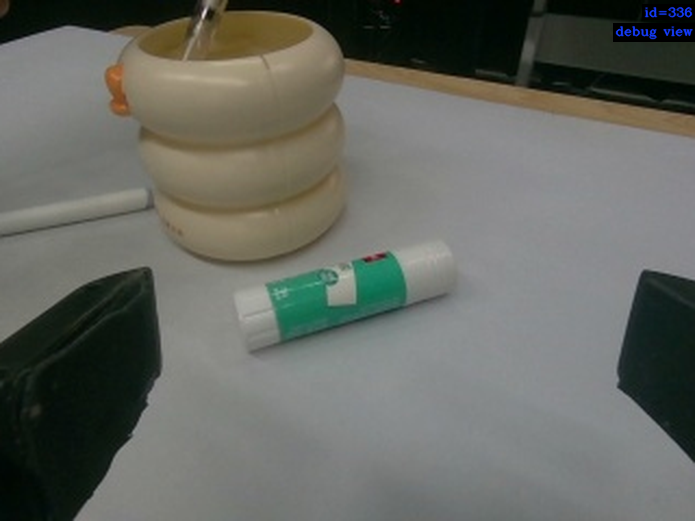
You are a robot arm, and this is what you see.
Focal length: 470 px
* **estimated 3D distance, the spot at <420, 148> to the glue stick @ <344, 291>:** 17.3 centimetres
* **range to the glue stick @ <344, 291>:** 19.3 centimetres
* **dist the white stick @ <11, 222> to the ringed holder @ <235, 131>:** 16.0 centimetres
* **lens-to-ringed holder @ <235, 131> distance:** 18.9 centimetres
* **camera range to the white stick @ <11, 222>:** 25.6 centimetres
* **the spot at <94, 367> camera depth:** 6.6 centimetres
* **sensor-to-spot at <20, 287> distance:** 22.9 centimetres
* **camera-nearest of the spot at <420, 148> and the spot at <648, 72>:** The spot at <420, 148>
